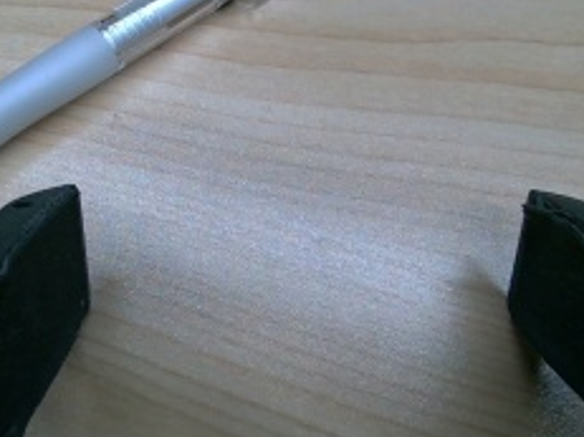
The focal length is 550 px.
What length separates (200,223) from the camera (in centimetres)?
10.8

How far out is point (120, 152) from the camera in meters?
0.11

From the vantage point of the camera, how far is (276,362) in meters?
0.10

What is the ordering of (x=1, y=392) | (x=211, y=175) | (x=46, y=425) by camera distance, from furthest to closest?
(x=211, y=175) > (x=46, y=425) > (x=1, y=392)

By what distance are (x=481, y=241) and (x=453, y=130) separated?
0.086 ft

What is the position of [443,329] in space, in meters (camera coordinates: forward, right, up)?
(0.102, 0.027, -0.020)

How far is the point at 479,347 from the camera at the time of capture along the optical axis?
10.1 centimetres

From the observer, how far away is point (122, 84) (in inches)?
4.76

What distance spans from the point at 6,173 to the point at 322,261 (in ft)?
0.22

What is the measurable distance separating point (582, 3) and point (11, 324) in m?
0.15

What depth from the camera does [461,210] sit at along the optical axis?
11.3cm

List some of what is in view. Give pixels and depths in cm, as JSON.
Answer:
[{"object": "white grip", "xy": [39, 87], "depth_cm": 10.9}]

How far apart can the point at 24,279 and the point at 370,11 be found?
10.5 cm

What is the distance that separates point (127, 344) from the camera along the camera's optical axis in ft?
0.32

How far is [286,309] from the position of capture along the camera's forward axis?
10.1cm

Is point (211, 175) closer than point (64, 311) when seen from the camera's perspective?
No

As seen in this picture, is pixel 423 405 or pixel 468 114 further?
pixel 468 114

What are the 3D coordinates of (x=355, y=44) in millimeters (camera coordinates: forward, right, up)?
(131, 15, 42)
